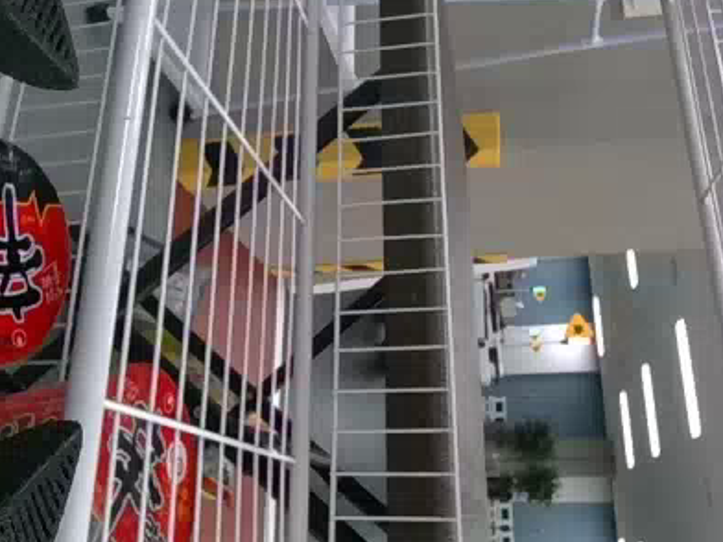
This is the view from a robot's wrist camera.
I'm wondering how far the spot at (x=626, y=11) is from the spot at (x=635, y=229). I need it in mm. 618
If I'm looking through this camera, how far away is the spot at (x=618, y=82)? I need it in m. 1.59
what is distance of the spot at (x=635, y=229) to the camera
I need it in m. 2.01
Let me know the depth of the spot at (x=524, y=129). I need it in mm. 1610
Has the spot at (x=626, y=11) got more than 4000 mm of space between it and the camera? No
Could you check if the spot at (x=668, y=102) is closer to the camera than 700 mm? No
